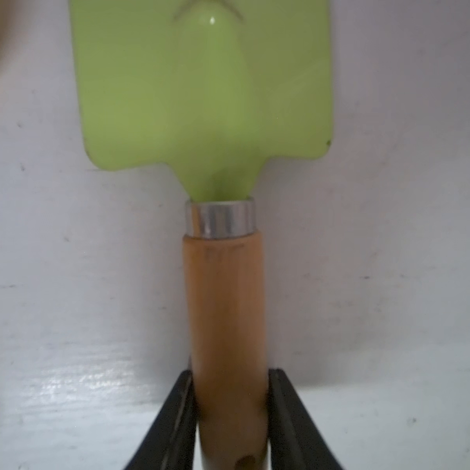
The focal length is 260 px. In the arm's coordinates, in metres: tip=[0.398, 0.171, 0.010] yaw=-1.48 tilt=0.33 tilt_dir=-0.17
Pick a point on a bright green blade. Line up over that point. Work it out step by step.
Bright green blade: at (203, 79)
Spot straight below the gripper: (229, 383)
Offset right in the image ≈ -0.009 m
Offset up in the image ≈ 0.090 m
Image right, in the arm's axes = (cos(yaw), sin(yaw)) = (cos(-1.48), sin(-1.48)) = (0.091, -0.996)
Image up, in the arm's axes = (-sin(yaw), cos(yaw)) = (0.996, 0.091)
Move = offset right · image right + offset up · image up = -0.009 · (0.091, -0.996) + 0.090 · (0.996, 0.091) = (0.089, 0.017) m
Goal = tip + move = (0.398, 0.171) + (0.089, 0.017) = (0.487, 0.188) m
Length of the move = √(0.089² + 0.017²) = 0.091 m
Lined up before the move (within 0.02 m)? 0.091 ≥ 0.02, so no
